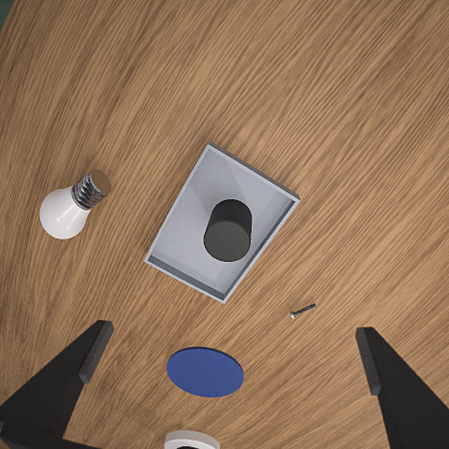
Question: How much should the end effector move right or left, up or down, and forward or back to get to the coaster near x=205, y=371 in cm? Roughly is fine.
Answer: 6 cm left, 24 cm down and 18 cm forward

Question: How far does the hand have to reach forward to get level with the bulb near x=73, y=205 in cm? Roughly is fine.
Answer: 15 cm

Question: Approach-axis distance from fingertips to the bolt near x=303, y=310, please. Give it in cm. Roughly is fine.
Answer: 18 cm

